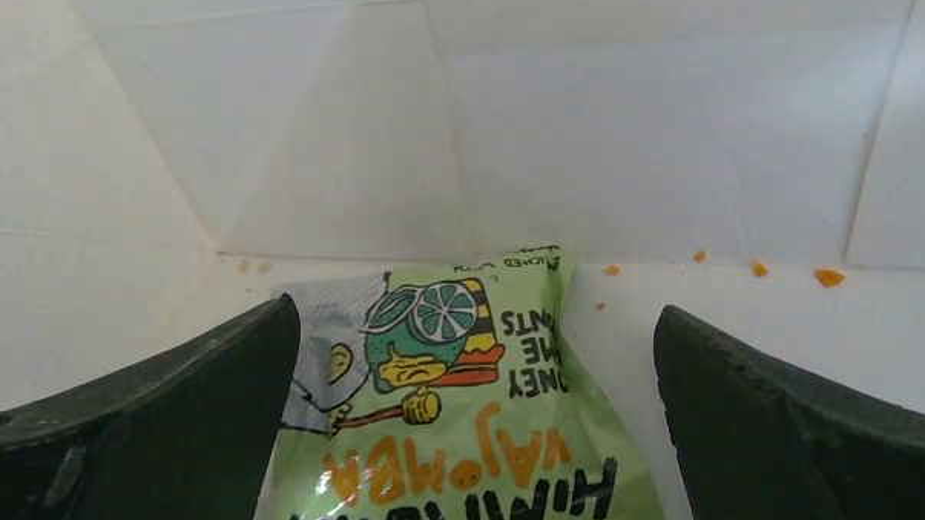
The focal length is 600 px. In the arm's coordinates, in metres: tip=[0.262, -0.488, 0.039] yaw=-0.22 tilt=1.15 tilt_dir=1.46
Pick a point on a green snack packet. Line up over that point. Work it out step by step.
Green snack packet: pixel (459, 485)
Spot straight below the gripper: (472, 320)
Error right in the picture: about 0.000 m
Error up in the picture: about -0.037 m
Picture right, in the arm's axes = (cos(yaw), sin(yaw)) = (cos(-0.22), sin(-0.22)) = (0.976, -0.218)
Picture up, in the arm's axes = (-sin(yaw), cos(yaw)) = (0.218, 0.976)
Move = error right * picture right + error up * picture up = 0.000 * (0.976, -0.218) + (-0.037) * (0.218, 0.976) = (-0.008, -0.036) m
Target = tip + move = (0.262, -0.488) + (-0.008, -0.036) = (0.254, -0.524) m
Length of the move = sqrt((-0.008)^2 + (-0.036)^2) = 0.037 m
Lined up already (within 0.02 m)? 0.037 >= 0.02, so no
